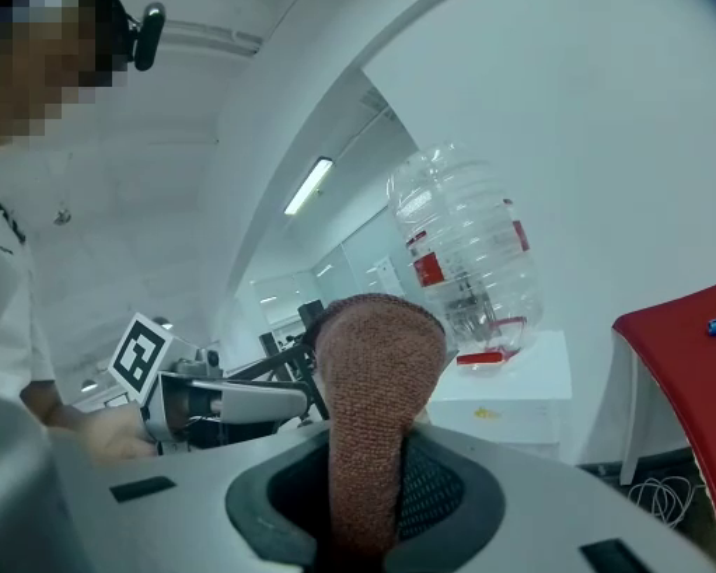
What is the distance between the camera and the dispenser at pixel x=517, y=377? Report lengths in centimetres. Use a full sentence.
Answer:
The dispenser at pixel x=517, y=377 has a depth from the camera of 31.7 centimetres.
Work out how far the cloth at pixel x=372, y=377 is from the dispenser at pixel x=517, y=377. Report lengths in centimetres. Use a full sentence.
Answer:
Going straight from the cloth at pixel x=372, y=377 to the dispenser at pixel x=517, y=377 covers 41.1 centimetres.
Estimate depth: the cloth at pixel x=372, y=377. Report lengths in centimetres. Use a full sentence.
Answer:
The cloth at pixel x=372, y=377 appears at a camera distance of 7.2 centimetres.
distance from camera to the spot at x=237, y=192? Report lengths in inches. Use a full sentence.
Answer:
From the viewpoint of this photo, the spot at x=237, y=192 is 69.5 inches away.
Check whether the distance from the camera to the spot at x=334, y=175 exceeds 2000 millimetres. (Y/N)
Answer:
Y
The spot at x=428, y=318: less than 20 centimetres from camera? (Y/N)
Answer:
Y
